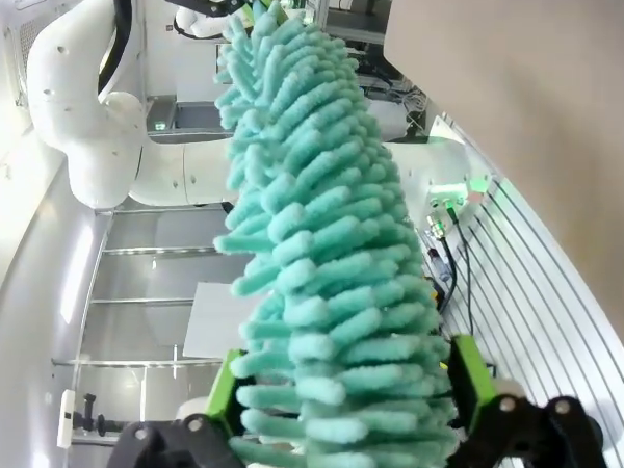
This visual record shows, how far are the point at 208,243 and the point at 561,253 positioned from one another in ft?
10.56

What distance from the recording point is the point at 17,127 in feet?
5.81

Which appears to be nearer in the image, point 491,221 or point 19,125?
point 491,221

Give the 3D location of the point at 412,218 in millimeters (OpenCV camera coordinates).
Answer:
(202, -31, 734)

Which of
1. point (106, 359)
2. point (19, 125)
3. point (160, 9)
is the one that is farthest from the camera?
point (160, 9)

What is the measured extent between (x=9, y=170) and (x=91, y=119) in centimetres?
197.7

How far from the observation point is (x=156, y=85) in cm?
471.1

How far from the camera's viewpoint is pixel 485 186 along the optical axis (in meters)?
0.64

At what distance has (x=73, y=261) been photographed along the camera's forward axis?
2.69m

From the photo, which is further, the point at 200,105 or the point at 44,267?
the point at 200,105

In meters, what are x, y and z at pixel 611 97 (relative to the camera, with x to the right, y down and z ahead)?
(0.275, -0.128, 0.248)

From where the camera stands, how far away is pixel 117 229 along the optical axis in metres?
3.25

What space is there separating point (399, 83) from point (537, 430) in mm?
2074

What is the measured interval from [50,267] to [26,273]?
315mm

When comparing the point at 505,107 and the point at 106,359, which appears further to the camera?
the point at 106,359

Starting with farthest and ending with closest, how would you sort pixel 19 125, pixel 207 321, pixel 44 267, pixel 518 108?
pixel 44 267, pixel 19 125, pixel 207 321, pixel 518 108

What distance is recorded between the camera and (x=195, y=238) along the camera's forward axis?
339.7 cm

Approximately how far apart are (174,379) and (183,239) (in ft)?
4.42

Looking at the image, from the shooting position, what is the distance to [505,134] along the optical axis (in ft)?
1.34

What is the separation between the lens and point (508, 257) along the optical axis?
595 mm

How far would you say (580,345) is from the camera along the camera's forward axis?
0.42 metres

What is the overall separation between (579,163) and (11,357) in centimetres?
270.5

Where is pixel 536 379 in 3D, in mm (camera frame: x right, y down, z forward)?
(372, 237, 508)
